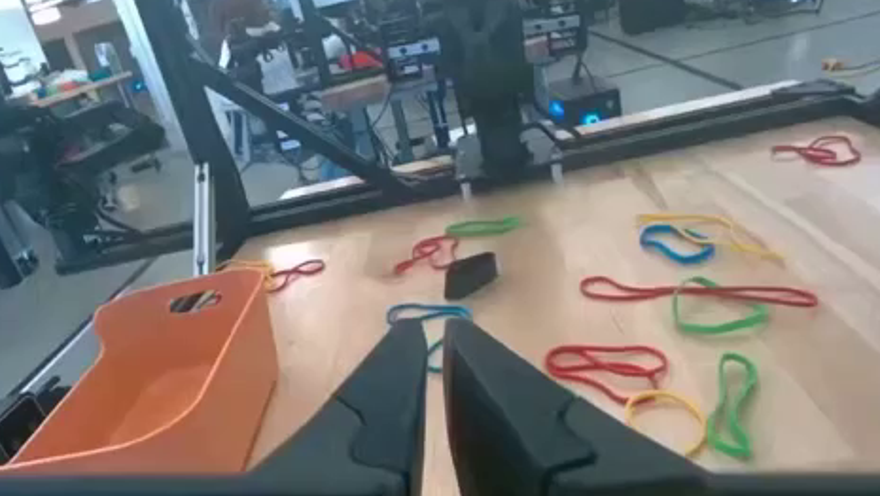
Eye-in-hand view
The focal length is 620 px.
- how far left right up down to get on the orange bin at (140, 392)
Answer in a sentence.
- Adjust 195 mm left and 211 mm down.
- What's the approach distance from the fingertips to the orange bin at (140, 392)? Answer in a sentence.
- It's 311 mm.
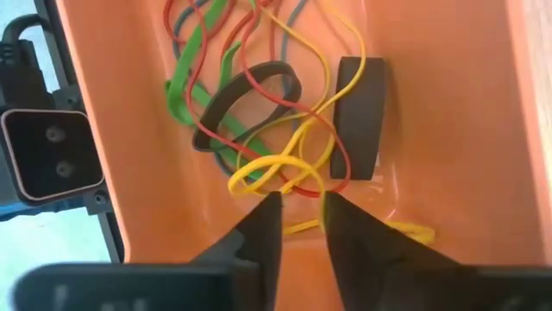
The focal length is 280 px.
- how far left right up down to get on the orange bin at (462, 169)
Answer in a sentence.
- Adjust 52 mm right and 19 mm up.
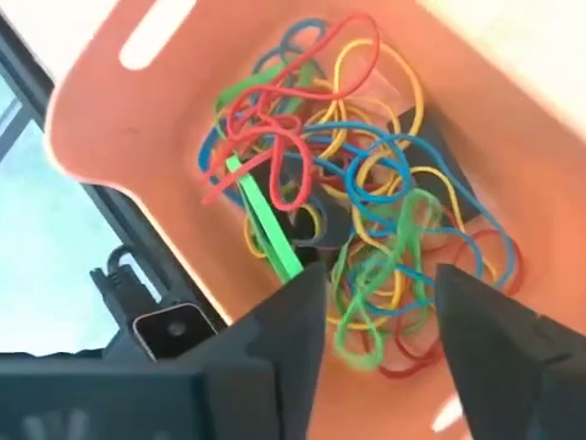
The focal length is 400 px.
- how far left right up down to get on the orange bin at (131, 117)
Answer in a sentence.
- Adjust 114 mm left and 35 mm up.
